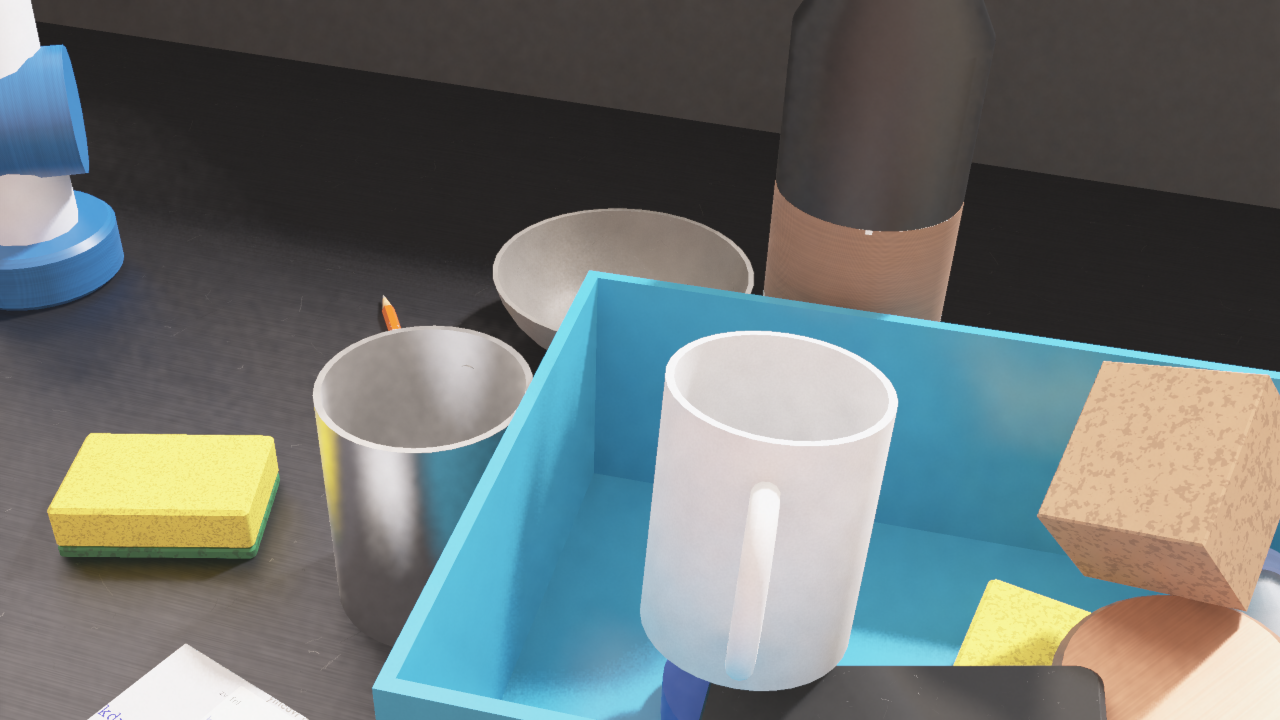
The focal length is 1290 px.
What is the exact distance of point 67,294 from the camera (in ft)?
2.549

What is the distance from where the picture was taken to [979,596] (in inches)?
23.60

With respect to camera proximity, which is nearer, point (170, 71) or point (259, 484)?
point (259, 484)

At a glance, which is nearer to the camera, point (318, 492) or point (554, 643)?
point (554, 643)

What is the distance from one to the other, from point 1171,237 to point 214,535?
66.8 centimetres

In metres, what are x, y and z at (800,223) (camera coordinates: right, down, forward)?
(0.073, -0.062, 0.587)

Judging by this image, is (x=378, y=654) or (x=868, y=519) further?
(x=378, y=654)

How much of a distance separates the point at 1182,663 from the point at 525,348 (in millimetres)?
418

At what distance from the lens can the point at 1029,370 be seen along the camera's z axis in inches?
22.56

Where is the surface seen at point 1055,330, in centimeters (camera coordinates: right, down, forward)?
(25.7, -1.8, 79.8)

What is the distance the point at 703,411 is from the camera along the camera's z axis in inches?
19.28

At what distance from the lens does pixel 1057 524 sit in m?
0.474

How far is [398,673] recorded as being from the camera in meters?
0.398

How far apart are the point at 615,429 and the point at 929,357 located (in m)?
0.160

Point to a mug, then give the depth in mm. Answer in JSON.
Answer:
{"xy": [407, 487], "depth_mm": 511}

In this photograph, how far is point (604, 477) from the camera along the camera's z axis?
26.01 inches

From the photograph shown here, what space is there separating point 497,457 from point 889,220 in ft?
0.680

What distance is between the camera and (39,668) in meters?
0.548
